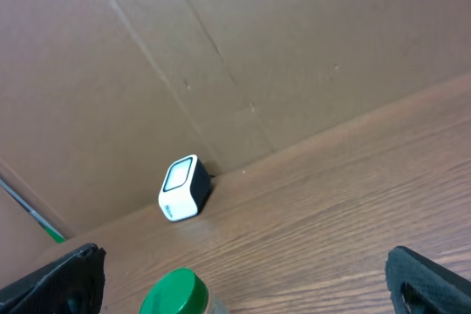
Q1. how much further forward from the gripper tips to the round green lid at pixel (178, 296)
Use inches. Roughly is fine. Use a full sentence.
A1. Along where the gripper points, the separation between its tips and the round green lid at pixel (178, 296) is 5 in.

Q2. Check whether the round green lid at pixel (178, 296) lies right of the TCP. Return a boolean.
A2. False

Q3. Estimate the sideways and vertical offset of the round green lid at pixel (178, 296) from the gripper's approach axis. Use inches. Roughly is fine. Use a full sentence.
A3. Aligning the claw with the round green lid at pixel (178, 296) in the gripper's frame takes 3 in to the left and 6 in down.

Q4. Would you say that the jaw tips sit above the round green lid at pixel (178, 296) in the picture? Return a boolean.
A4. True.

